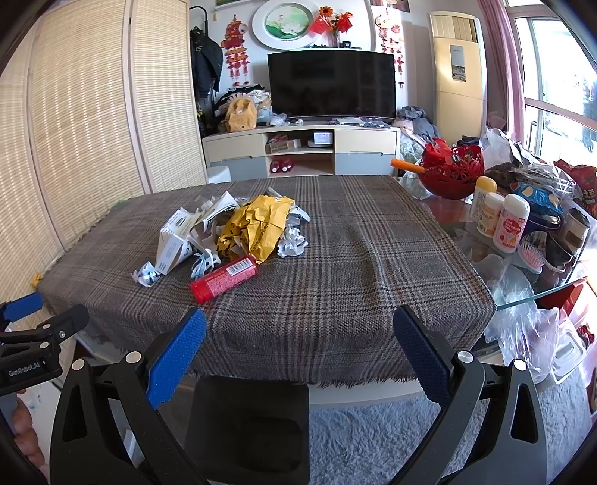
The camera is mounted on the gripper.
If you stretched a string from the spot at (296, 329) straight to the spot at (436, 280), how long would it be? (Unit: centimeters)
About 19.8 cm apart.
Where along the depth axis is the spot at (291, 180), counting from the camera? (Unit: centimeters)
Roughly 64.1 cm from the viewpoint.
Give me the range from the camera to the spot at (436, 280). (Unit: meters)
Close to 0.271 m.
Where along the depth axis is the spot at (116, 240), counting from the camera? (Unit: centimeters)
Estimated at 43.7 cm.
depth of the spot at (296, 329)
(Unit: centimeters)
Approximately 23.5 cm.
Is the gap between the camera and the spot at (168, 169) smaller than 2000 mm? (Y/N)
Y
